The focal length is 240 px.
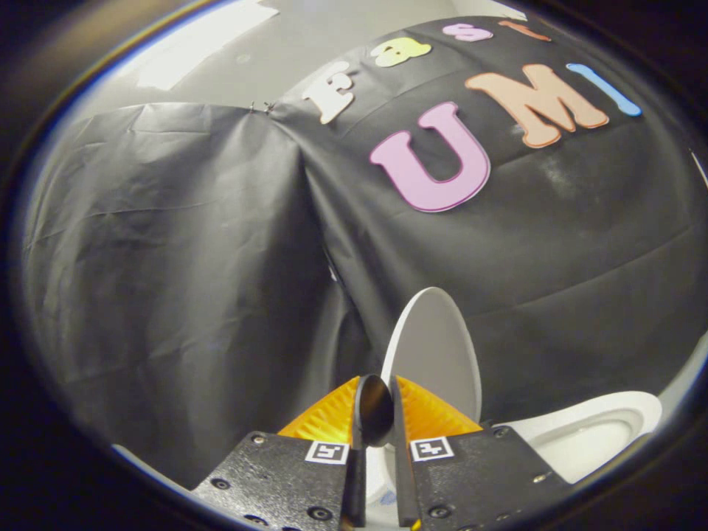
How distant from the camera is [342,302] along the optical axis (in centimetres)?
64.0

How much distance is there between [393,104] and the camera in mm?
589

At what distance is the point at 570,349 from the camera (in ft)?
1.197

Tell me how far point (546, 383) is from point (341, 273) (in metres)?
0.711

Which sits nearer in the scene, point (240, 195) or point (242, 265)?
point (242, 265)

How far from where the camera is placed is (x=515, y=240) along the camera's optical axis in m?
0.452

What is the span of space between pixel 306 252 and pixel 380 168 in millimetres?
358

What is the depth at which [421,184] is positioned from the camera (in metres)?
0.583

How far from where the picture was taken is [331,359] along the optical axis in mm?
512

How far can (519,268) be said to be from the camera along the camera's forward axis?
0.451 metres

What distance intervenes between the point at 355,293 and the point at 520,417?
27.30 inches

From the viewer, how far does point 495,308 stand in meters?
0.491

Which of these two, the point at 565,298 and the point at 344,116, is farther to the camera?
the point at 344,116

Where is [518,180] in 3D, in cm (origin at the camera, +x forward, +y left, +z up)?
(42.6, -38.0, 23.8)

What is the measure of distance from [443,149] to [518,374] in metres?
0.727

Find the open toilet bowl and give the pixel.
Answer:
(589, 434)

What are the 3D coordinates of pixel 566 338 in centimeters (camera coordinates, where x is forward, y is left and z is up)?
(37.4, -51.3, -20.7)

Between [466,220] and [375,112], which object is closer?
[466,220]

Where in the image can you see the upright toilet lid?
(438, 355)
